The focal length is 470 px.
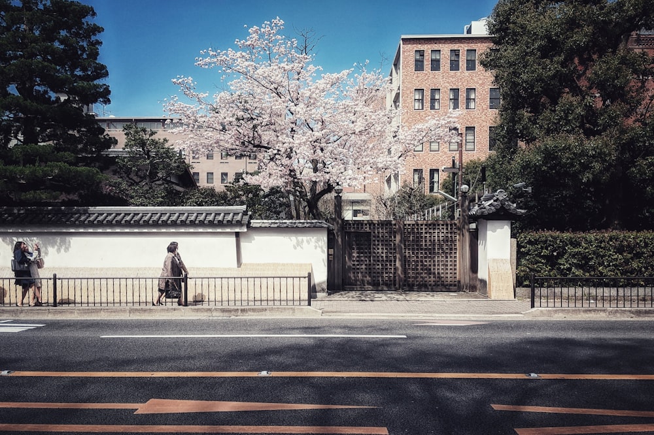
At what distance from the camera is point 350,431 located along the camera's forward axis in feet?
15.4

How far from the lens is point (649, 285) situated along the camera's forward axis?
1466 cm

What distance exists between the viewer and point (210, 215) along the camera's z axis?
1509 centimetres

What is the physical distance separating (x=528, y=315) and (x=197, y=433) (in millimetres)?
9348

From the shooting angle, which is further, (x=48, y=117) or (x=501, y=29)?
(x=501, y=29)

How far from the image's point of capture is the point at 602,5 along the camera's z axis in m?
16.0

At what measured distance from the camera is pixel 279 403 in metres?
5.44

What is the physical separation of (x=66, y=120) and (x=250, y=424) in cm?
1500

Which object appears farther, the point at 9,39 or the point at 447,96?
the point at 447,96

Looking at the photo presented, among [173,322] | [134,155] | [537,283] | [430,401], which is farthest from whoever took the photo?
[134,155]

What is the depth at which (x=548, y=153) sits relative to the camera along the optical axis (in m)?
15.4

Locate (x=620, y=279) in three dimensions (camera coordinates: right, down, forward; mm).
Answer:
(9122, 1942, 14562)

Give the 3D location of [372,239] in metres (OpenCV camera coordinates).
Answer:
(1.51, 0.73, 15.60)

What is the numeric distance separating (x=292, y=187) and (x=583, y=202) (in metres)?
11.3

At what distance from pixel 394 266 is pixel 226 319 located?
6440mm

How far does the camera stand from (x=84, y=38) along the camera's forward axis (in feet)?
54.6

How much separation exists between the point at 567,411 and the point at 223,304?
32.2 ft

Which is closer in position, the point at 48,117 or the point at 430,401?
the point at 430,401

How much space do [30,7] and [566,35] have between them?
18.2 m

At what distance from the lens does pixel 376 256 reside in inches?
616

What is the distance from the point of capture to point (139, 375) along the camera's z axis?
6570 mm

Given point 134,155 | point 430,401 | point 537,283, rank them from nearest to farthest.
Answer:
point 430,401 → point 537,283 → point 134,155

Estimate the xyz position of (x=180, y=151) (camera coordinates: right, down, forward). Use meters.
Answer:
(-8.01, -3.58, 25.53)
